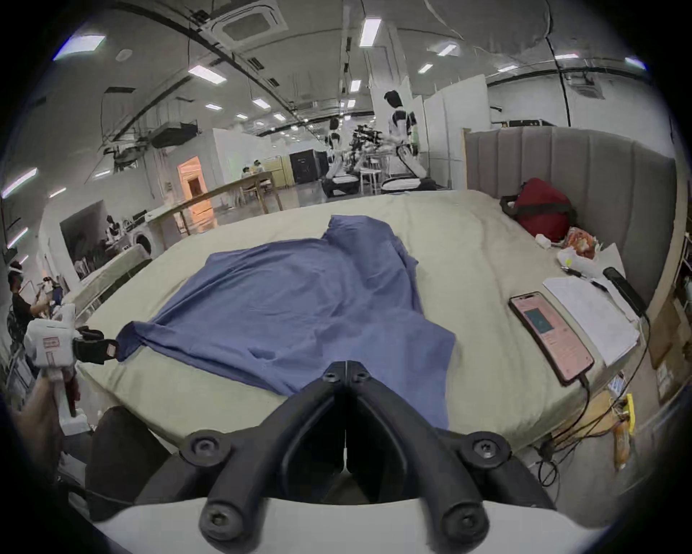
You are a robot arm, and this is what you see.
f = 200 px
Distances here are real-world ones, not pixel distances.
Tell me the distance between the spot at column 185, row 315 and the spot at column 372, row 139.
~281.4 cm
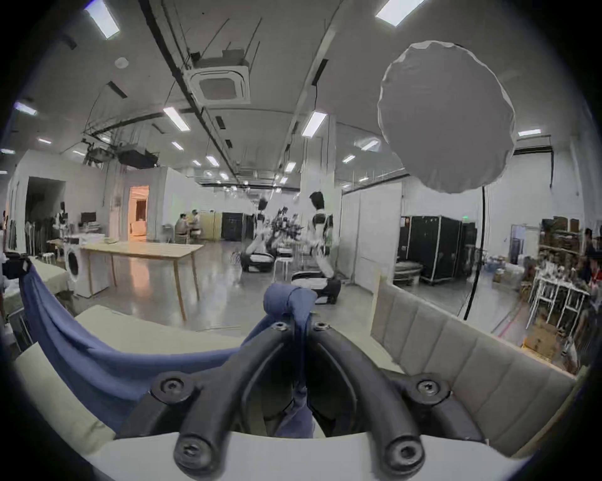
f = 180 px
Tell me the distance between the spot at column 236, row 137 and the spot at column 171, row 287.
~714.4 cm
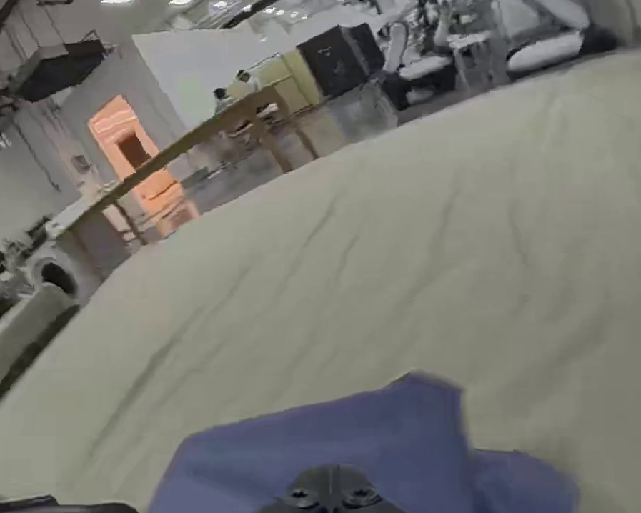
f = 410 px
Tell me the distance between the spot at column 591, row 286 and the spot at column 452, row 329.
~10.7 cm
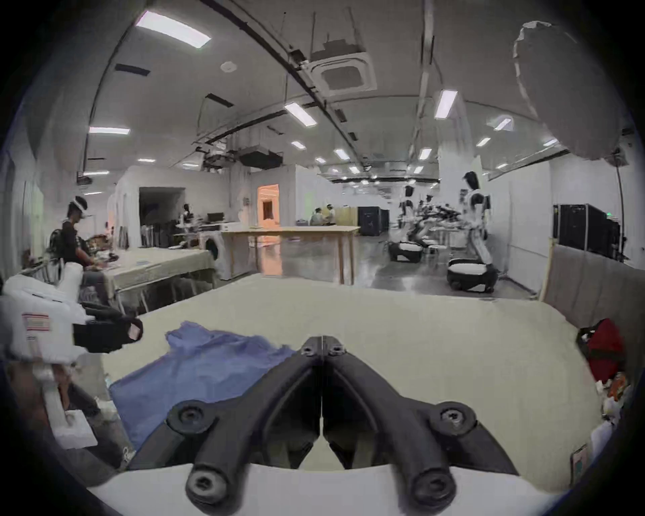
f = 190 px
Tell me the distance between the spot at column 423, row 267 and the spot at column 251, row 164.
~677.9 cm
